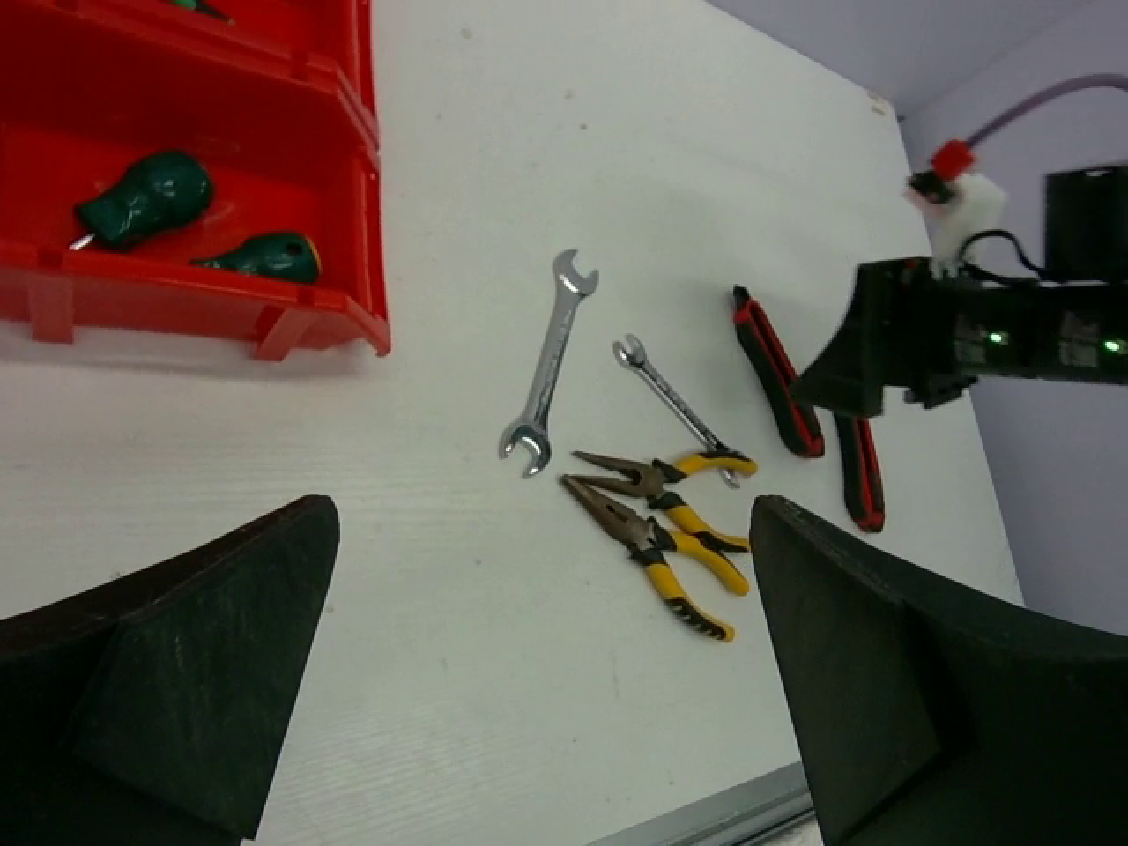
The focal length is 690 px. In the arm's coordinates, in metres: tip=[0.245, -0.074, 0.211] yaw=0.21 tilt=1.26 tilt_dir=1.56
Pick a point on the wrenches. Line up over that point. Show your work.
Wrenches: at (543, 365)
Going straight down, the gripper lands at: (288, 586)
Gap right in the picture ≈ 0.141 m
Gap up in the picture ≈ 0.148 m
Picture right, in the arm's axes = (cos(yaw), sin(yaw)) = (cos(0.21), sin(0.21)) = (0.978, 0.208)
Picture up, in the arm's axes = (-sin(yaw), cos(yaw)) = (-0.208, 0.978)
Move = gap right × picture right + gap up × picture up = 0.141 × (0.978, 0.208) + 0.148 × (-0.208, 0.978) = (0.107, 0.174) m
New position = tip + move = (0.245, -0.074) + (0.107, 0.174) = (0.352, 0.100) m
Length of the move = √(0.107² + 0.174²) = 0.204 m
Lined up to begin with (within 0.02 m)? 0.204 ≥ 0.02, so no
